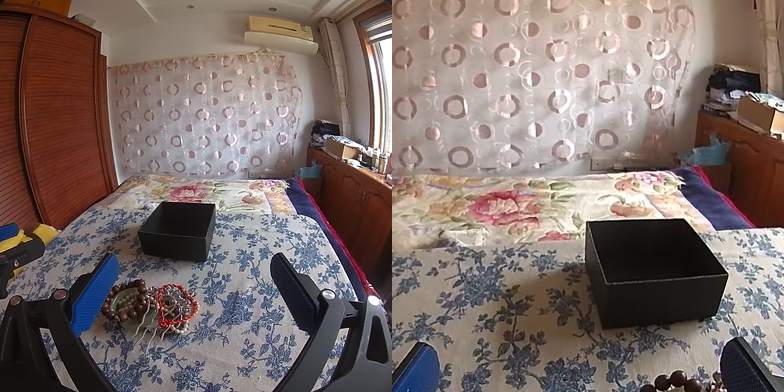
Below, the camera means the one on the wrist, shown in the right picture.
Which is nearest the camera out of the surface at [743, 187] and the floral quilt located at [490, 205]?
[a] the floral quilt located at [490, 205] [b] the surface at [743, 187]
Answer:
[a] the floral quilt located at [490, 205]
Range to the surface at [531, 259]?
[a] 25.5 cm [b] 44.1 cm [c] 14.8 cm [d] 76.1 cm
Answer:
[b] 44.1 cm
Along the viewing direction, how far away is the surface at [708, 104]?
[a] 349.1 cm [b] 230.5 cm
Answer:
[b] 230.5 cm
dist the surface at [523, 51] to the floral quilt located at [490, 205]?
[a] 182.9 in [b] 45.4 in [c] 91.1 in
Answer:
[b] 45.4 in
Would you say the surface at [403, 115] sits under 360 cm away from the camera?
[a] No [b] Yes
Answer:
[b] Yes
